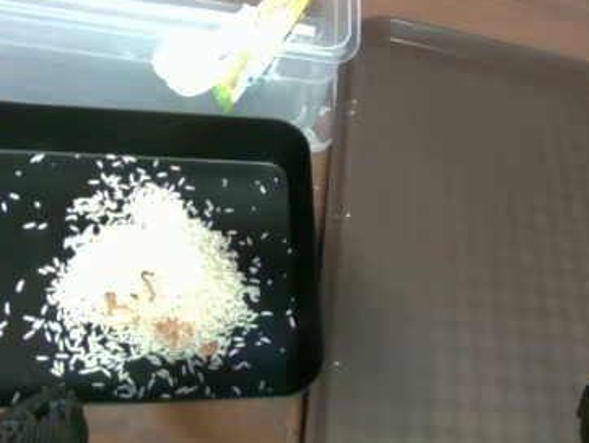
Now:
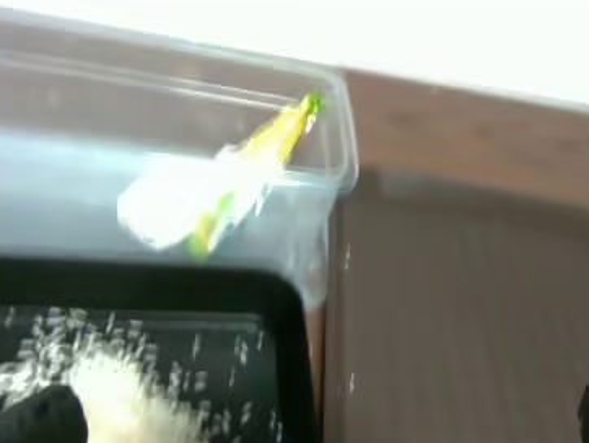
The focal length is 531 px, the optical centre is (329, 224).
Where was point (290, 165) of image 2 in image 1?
[303, 20]
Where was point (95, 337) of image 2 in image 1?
[144, 175]
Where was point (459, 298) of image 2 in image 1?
[448, 147]
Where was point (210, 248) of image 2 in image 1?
[234, 99]
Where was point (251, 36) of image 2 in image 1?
out of view
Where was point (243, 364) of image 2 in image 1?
[262, 198]
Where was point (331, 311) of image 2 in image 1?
[334, 155]
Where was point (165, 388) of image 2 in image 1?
[202, 216]
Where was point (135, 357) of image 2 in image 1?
[178, 191]
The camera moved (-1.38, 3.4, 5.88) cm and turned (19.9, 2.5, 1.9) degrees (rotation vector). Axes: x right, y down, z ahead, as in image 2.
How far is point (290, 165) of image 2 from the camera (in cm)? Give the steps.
Match in image 1: (303, 20)
Lens distortion: small
Without the rotation = (303, 20) rotated by (-19.9, -2.5, -1.9) degrees = (279, 215)
Shift in y = 215 - 165 = 50 px
Pixels from centre = 215 - 224 = -9 px
Depth = (focal length * move down - pixels from centre * move ahead) / shift = (531 * 3.4 - (-9) * 5.88) / 50 = (1805.4 - (-52.92)) / 50 = 1858.32 / 50 = 37.2 cm
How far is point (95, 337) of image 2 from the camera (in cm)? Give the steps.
Match in image 1: (144, 175)
Lens distortion: small
Without the rotation = (144, 175) rotated by (-19.9, -2.5, -1.9) degrees = (113, 370)
Shift in y = 370 - 337 = 33 px
Pixels from centre = 370 - 224 = 146 px
Depth = (focal length * move down - pixels from centre * move ahead) / shift = (531 * 3.4 - 146 * 5.88) / 33 = (1805.4 - 858.48) / 33 = 946.92 / 33 = 28.7 cm
